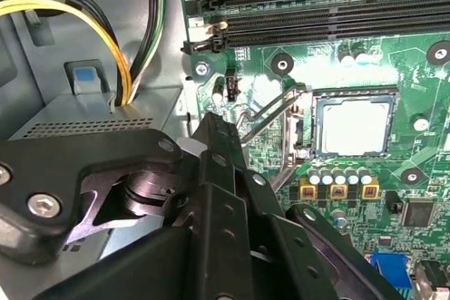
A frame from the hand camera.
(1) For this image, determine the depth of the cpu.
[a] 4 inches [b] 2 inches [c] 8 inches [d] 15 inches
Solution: [c]
